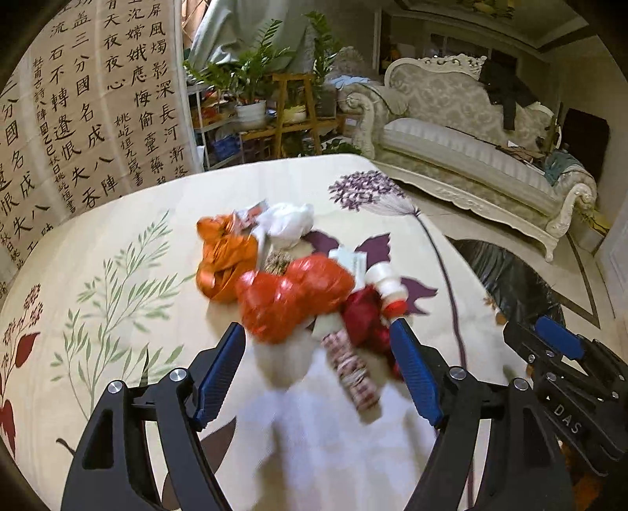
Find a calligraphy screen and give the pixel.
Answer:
(78, 117)

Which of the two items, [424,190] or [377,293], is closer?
[377,293]

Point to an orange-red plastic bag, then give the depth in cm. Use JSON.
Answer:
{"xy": [294, 295], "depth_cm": 14.9}

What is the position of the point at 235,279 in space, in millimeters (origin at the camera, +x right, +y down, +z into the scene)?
(-61, 11, 172)

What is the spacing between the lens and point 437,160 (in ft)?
4.078

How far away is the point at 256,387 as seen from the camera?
13.8 centimetres

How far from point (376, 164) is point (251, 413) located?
165.2 centimetres

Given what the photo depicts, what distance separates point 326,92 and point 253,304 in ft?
4.319

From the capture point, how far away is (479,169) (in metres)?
1.113

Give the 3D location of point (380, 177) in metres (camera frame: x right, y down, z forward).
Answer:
(0.095, -0.130, 0.337)

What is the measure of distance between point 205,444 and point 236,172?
0.371 meters

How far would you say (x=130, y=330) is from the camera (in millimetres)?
158

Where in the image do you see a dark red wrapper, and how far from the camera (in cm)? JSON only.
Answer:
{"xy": [365, 318], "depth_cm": 13.7}

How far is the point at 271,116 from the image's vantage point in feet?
3.456

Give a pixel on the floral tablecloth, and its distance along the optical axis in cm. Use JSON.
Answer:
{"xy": [117, 274], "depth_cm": 20.3}

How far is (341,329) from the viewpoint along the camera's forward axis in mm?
164

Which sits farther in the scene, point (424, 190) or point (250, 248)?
point (424, 190)

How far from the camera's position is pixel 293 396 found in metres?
0.135

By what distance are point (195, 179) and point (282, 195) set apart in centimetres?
17.8

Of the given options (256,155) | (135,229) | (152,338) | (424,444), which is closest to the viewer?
(424,444)

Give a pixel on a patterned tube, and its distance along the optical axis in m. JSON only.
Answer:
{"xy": [351, 369], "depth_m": 0.134}

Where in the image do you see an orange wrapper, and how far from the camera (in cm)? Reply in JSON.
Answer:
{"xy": [223, 260], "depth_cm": 16.6}

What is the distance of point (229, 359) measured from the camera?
92mm
